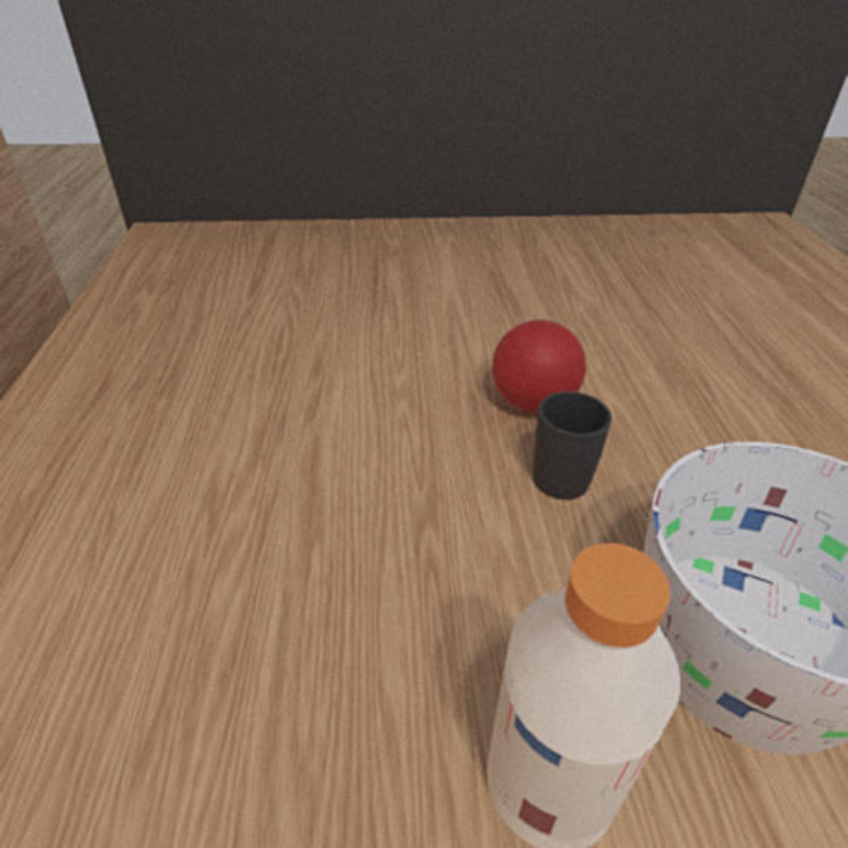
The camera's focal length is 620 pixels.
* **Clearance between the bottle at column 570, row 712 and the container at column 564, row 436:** 14.7 cm
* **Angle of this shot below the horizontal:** 39°
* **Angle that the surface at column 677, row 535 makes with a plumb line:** 11°
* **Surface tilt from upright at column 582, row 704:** 30°
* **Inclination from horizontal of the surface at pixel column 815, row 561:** 79°
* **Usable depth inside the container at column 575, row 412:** 5.8 cm
